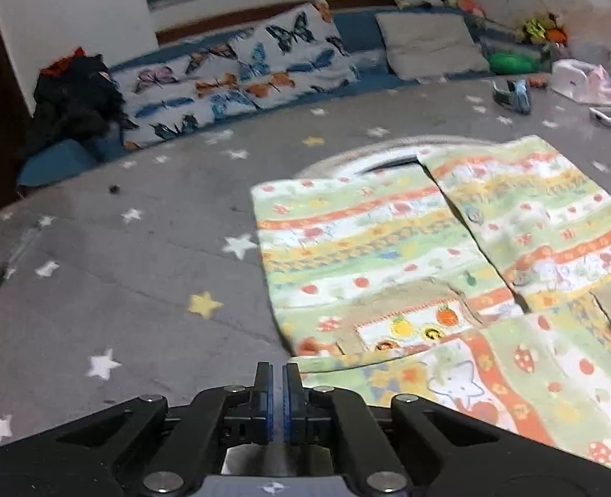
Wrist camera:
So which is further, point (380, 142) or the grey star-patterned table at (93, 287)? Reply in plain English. In this photo, of point (380, 142) and the grey star-patterned table at (93, 287), the more distant one is point (380, 142).
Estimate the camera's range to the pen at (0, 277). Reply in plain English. Looking through the camera, the pen at (0, 277) is about 29.8 centimeters away.
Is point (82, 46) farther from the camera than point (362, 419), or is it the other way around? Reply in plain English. Comparing how far point (82, 46) and point (362, 419) are from the camera, the farther is point (82, 46).
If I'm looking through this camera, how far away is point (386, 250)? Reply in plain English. The estimated depth of point (386, 250) from the camera is 25.7 centimeters.
